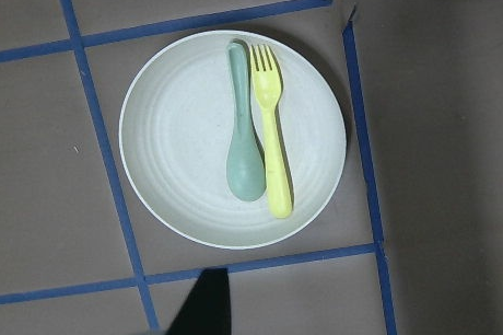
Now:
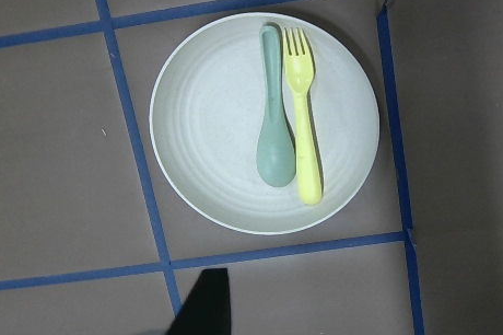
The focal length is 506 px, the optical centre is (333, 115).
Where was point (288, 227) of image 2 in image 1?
[259, 240]
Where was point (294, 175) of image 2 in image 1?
[264, 189]
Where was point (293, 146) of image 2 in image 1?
[263, 160]
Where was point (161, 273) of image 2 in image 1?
[136, 288]
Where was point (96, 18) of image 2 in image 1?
[66, 36]
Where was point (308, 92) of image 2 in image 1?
[277, 107]
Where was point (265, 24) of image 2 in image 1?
[231, 41]
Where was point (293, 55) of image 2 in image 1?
[261, 71]
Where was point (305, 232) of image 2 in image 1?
[277, 245]
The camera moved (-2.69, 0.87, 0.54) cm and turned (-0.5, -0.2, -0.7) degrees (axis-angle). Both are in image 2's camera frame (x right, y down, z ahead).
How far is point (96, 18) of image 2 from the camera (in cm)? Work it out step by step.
Match in image 1: (66, 36)
Lens distortion: small
With the camera's turn undone = (66, 36) rotated by (0.5, 0.2, 0.7) degrees = (69, 28)
Disparity in x = 69 - 96 = -27 px
Pixels from centre = 69 - 333 = -264 px
Depth = (focal length * move right - pixels from centre * move ahead) / disparity = (506 * (-2.69) - (-264) * 0.54) / (-27) = (-1361.14 - (-142.56)) / (-27) = -1218.58 / (-27) = 45.1 cm
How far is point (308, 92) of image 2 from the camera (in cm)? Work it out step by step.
Match in image 1: (277, 107)
Lens distortion: small
With the camera's turn undone = (277, 107) rotated by (0.5, 0.2, 0.7) degrees = (279, 102)
Disparity in x = 279 - 308 = -29 px
Pixels from centre = 279 - 333 = -54 px
Depth = (focal length * move right - pixels from centre * move ahead) / disparity = (506 * (-2.69) - (-54) * 0.54) / (-29) = (-1361.14 - (-29.16)) / (-29) = -1331.98 / (-29) = 45.9 cm
